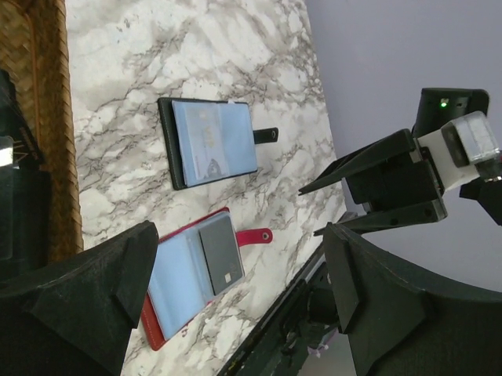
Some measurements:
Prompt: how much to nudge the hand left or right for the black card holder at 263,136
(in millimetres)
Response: 23 mm right.

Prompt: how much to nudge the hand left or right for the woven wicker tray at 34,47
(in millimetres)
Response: 163 mm left.

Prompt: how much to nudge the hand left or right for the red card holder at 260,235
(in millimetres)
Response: 17 mm right.

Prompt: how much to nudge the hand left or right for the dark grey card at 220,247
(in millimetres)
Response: 34 mm left.

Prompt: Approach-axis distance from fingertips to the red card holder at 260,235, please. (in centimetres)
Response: 14.3 cm.

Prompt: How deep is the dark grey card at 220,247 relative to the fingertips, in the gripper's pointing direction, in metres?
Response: 0.113 m.

